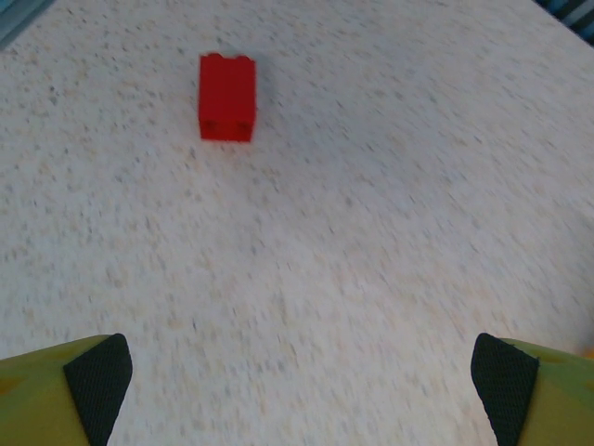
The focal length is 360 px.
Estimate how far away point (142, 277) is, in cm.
20.3
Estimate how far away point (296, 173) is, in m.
0.232
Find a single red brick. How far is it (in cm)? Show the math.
Location: (226, 98)
Edge pixels: (226, 57), (226, 140)
Size in the image = 140 − 57 = 83 px
True size ≈ 4.7 cm
Depth = focal length × true size / size in the image = 360 × 4.7 / 83 = 20.4 cm
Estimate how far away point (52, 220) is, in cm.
19.8
